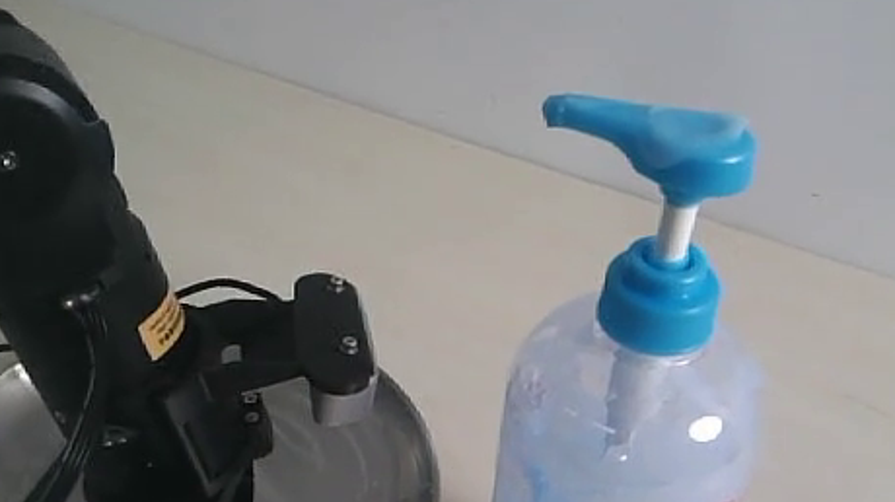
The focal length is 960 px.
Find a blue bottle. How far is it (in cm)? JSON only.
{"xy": [625, 464], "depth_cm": 29.8}
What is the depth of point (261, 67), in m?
0.840
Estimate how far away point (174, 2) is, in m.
0.847
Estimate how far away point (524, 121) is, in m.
0.738
